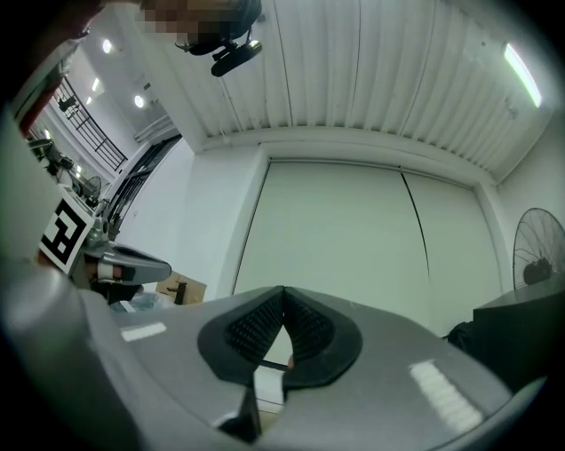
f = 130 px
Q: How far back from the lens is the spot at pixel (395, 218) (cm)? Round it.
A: 105 cm
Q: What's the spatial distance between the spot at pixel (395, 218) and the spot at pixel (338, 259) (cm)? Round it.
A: 72 cm
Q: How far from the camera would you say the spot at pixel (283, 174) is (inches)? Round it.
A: 59 in
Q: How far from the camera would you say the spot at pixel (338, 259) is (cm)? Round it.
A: 102 cm
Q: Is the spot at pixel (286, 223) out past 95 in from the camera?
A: no
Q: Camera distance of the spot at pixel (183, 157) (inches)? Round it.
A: 73 in
